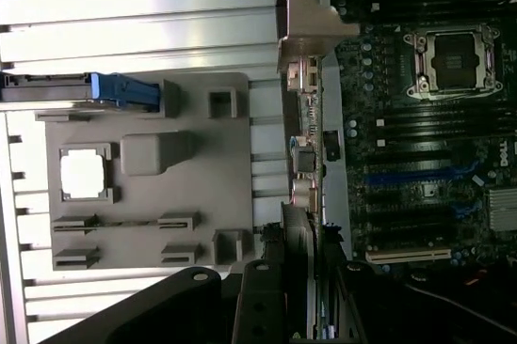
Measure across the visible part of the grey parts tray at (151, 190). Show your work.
Real size ≈ 21.6 cm
Edge pixels: (48, 173), (249, 166)
Size in pixels = √((249 − 48)² + (173 − 166)²) = 201 px
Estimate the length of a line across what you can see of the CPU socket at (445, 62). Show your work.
Real size ≈ 8.4 cm
Edge pixels: (415, 64), (493, 60)
Size in pixels = √((493 − 415)² + (64 − 60)²) = 78 px
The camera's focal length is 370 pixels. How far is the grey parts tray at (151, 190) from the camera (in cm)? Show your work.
Distance from the camera = focal length × real size / size in pixels = 370 × 21.6 / 201 = 39.8 cm
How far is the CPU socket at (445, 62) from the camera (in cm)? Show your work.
Distance from the camera = focal length × real size / size in pixels = 370 × 8.4 / 78 = 39.8 cm
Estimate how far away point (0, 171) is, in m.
0.402
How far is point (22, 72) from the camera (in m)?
0.401
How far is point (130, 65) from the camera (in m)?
0.401
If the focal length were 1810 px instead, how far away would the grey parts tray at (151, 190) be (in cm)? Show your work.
Distance from the camera = focal length × real size / size in pixels = 1810 × 21.6 / 201 = 194.5 cm
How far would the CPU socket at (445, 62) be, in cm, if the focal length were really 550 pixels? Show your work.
Distance from the camera = focal length × real size / size in pixels = 550 × 8.4 / 78 = 59.2 cm
